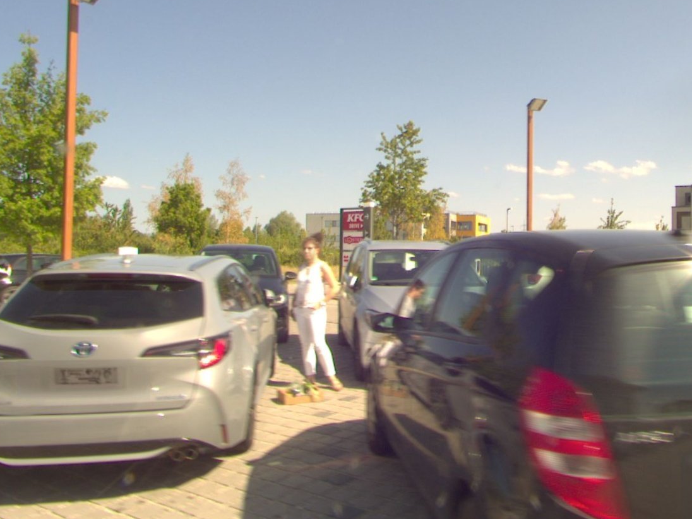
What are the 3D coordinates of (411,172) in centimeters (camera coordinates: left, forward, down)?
(-244, 2235, -304)

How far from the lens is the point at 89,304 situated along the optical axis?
428 centimetres

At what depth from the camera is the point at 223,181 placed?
174 ft

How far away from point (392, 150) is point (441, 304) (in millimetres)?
20308

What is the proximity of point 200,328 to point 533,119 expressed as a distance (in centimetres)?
1627

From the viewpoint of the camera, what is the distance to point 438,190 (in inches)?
876

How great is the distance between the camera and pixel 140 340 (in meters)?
3.97

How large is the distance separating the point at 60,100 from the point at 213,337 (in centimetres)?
1076

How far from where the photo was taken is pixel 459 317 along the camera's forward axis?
3.09m

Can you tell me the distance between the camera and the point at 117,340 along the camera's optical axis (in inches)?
157

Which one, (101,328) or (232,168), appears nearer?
(101,328)

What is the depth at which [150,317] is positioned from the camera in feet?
13.7

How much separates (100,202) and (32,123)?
5.84 feet

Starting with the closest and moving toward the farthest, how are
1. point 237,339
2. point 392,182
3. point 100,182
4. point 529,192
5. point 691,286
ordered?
1. point 691,286
2. point 237,339
3. point 100,182
4. point 529,192
5. point 392,182

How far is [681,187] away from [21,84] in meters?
67.8

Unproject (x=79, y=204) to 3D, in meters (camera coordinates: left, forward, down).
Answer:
(4.83, 12.40, -1.00)

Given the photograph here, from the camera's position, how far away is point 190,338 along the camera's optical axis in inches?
161

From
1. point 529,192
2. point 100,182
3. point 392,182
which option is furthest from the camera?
point 392,182

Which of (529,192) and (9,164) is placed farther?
(529,192)

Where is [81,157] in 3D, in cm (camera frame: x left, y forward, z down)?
(508, 1307, -194)

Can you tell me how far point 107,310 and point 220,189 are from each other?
50667 millimetres

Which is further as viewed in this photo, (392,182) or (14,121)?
(392,182)

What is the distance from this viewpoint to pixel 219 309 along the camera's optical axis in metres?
4.53
